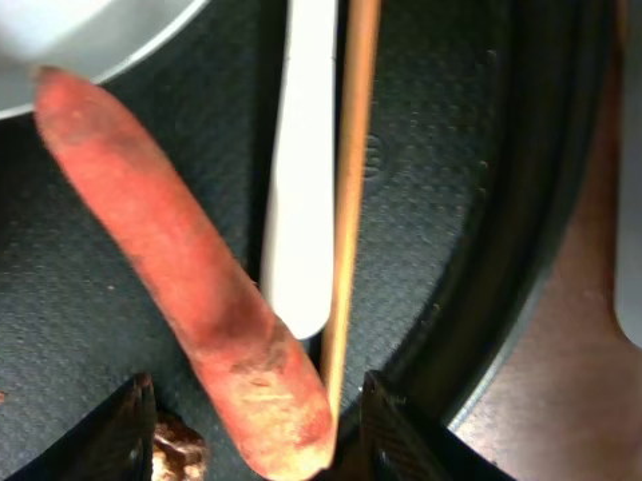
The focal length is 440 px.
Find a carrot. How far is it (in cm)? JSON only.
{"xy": [253, 368], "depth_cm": 10.8}
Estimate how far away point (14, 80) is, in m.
0.116
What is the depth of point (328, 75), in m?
0.126
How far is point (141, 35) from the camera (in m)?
0.117
